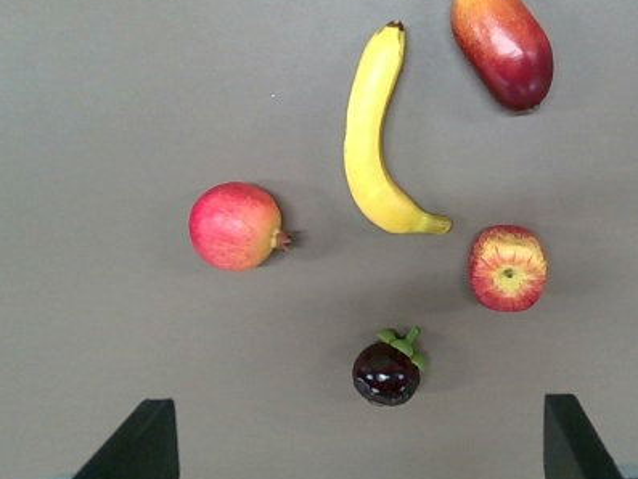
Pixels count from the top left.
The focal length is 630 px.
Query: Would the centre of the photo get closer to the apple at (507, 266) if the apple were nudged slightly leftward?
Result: Yes.
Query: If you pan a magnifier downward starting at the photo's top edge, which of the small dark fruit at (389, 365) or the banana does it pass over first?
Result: The banana.
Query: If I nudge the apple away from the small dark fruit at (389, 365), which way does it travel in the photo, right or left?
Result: Right.
